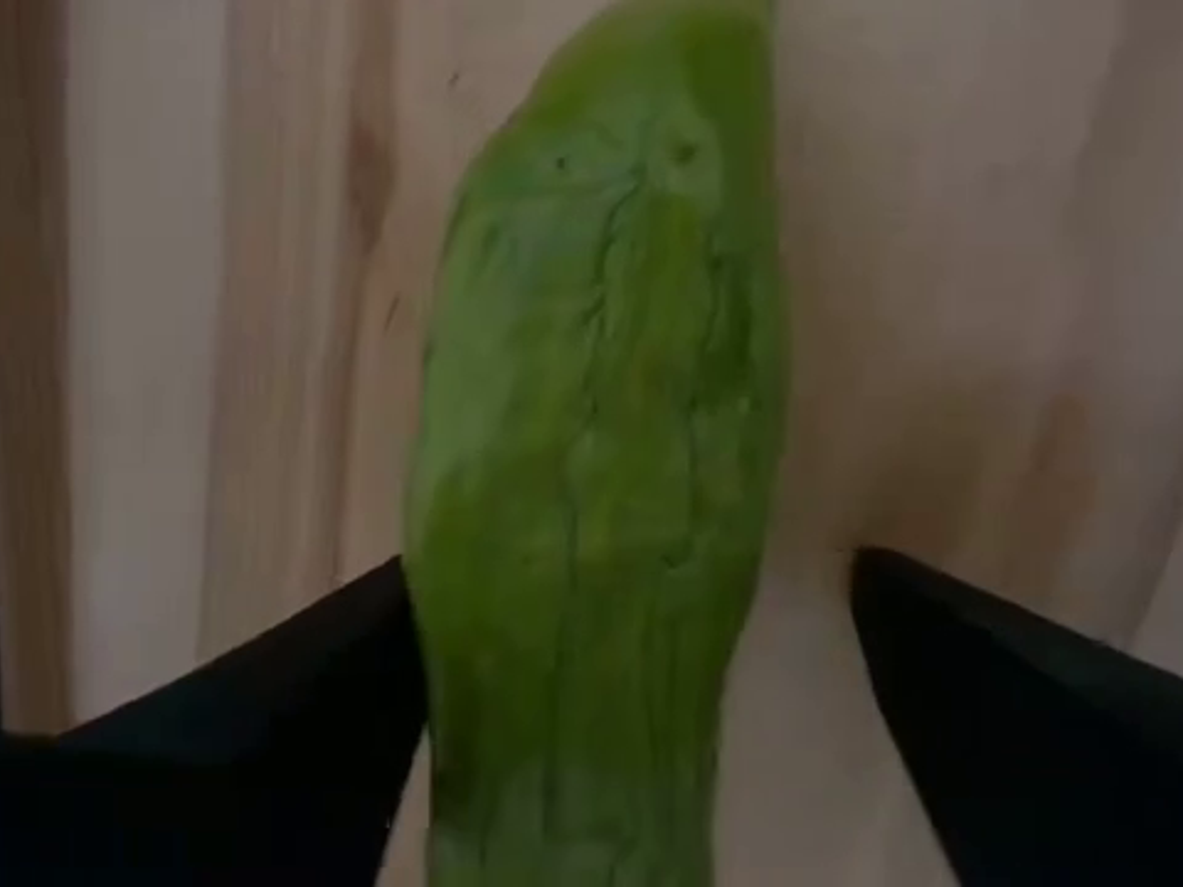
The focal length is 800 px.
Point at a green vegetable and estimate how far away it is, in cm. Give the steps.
Position in the image: (595, 464)
Edge pixels: (423, 419), (773, 466)
Size in the image = √((773 − 423)² + (466 − 419)²) = 353 px
True size ≈ 3.5 cm
Depth = focal length × true size / size in the image = 800 × 3.5 / 353 = 7.9 cm
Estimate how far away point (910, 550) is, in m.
0.102
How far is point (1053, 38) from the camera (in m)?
0.084
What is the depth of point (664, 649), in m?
0.081
